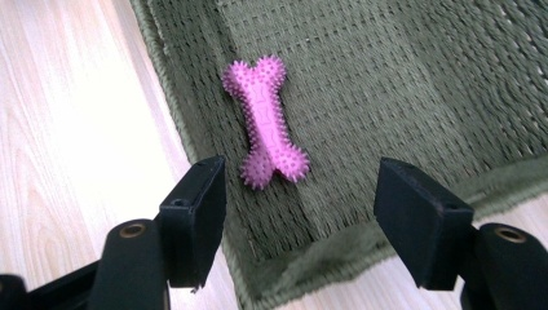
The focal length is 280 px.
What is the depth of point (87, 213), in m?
0.256
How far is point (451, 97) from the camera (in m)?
0.273
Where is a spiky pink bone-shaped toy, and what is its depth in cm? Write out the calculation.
Pixel: (266, 123)
Opposite edges: (254, 65), (275, 171)
Span in pixels = √((275 − 254)² + (171 − 65)²) = 108 px
True span ≈ 9.7 cm
Distance = focal length × true span ÷ span in pixels = 280 × 9.7 ÷ 108 = 25.1 cm
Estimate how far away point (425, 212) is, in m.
0.073
